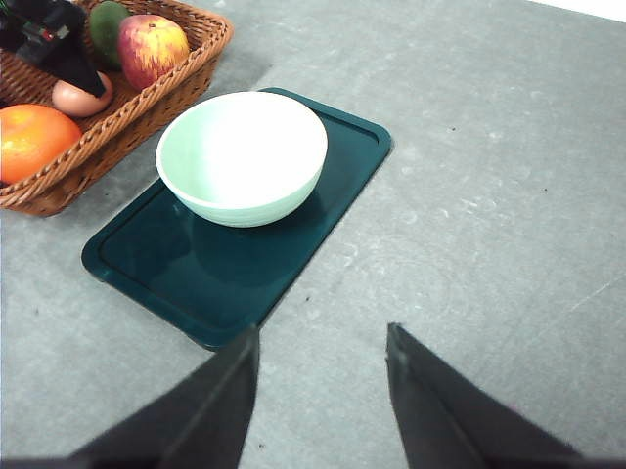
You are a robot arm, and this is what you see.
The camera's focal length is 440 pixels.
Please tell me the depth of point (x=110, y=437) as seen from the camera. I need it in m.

0.072

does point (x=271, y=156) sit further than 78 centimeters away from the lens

No.

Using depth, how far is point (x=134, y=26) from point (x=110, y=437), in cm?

44.0

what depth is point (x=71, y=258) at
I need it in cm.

36.4

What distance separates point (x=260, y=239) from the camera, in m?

0.369

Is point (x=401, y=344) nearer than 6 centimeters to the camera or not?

No.

